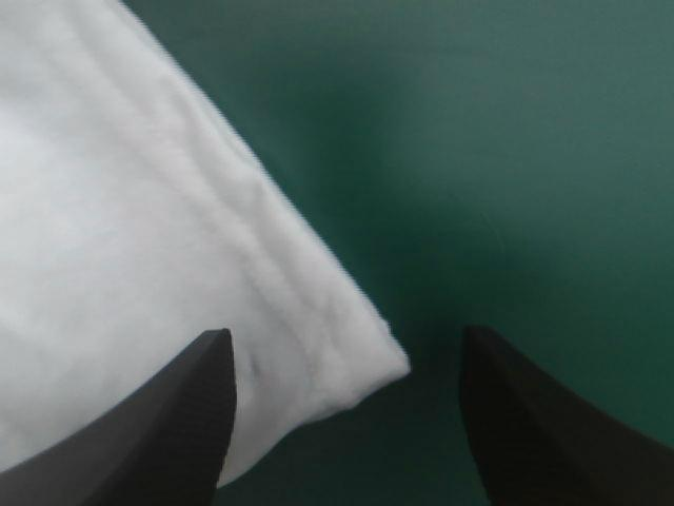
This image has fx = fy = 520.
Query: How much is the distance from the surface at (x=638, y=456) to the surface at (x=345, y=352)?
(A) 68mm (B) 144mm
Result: A
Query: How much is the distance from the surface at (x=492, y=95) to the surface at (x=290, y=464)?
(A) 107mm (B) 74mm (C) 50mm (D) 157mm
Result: A
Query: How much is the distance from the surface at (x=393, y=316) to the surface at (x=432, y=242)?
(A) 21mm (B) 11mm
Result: A
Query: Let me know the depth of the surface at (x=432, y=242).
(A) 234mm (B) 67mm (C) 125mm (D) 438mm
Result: C
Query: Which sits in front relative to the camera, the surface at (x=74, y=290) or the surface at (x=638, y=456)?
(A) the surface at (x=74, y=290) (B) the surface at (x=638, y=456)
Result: B
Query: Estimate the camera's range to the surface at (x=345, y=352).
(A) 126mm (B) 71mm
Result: A
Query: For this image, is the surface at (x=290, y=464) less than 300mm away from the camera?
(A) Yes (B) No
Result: A
